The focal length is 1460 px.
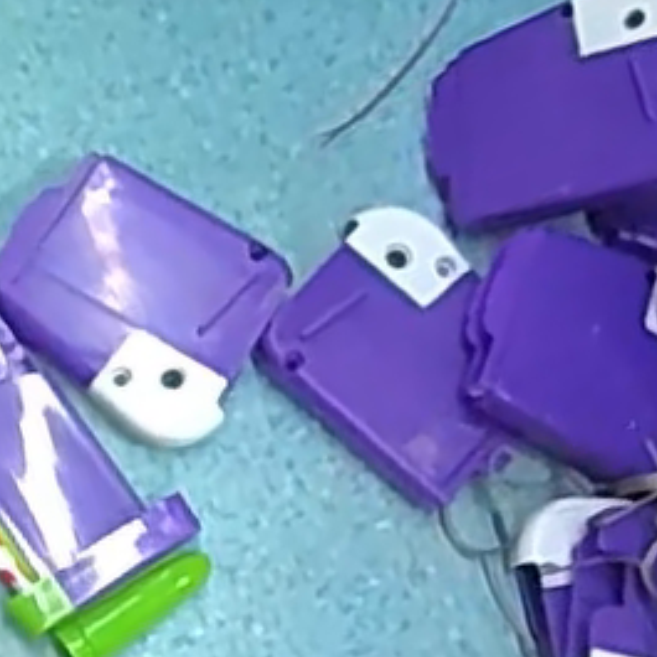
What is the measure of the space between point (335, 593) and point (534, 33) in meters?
0.140

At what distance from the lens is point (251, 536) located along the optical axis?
0.330m

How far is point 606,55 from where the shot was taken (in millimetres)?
348

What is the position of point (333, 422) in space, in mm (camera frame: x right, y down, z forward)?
(1, 21, 335)

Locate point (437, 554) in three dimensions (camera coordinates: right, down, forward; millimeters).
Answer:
(25, 51, 334)

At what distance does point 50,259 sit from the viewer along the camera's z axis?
0.334 meters

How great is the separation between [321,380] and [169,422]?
0.116ft

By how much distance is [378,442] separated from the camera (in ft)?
1.091

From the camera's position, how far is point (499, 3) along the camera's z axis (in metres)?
0.391

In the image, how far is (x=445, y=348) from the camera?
34.0 centimetres

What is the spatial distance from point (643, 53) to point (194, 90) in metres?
0.104

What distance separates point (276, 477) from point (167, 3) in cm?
12.3

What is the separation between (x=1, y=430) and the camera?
12.75 inches

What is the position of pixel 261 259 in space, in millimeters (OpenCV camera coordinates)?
(-16, -16, 340)

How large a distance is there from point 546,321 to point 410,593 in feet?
0.224

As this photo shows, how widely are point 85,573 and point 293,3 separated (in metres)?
0.156

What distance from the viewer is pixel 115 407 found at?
32.6 centimetres

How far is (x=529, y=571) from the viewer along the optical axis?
32.6cm
